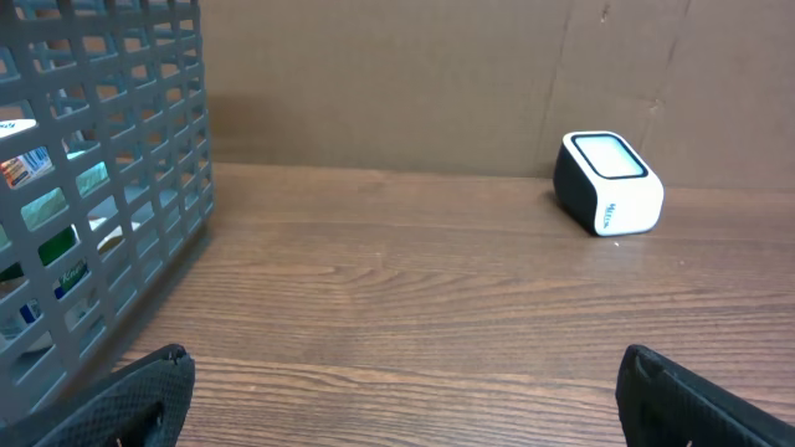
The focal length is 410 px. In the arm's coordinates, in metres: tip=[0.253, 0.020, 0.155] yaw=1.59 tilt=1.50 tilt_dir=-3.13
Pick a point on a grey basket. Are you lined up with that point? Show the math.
Grey basket: at (103, 67)
Spot straight below the gripper: below the picture
Offset right in the picture ≈ -0.173 m
Offset up in the picture ≈ 0.182 m
Picture right, in the arm's axes = (cos(yaw), sin(yaw)) = (cos(1.59), sin(1.59)) = (-0.019, 1.000)
Picture up, in the arm's axes = (-sin(yaw), cos(yaw)) = (-1.000, -0.019)
Move = offset right × picture right + offset up × picture up = -0.173 × (-0.019, 1.000) + 0.182 × (-1.000, -0.019) = (-0.179, -0.176) m
Goal = tip + move = (0.253, 0.020) + (-0.179, -0.176) = (0.074, -0.156) m
Length of the move = √((-0.179)² + (-0.176)²) = 0.251 m
Lined up (within 0.02 m)? 0.251 ≥ 0.02, so no
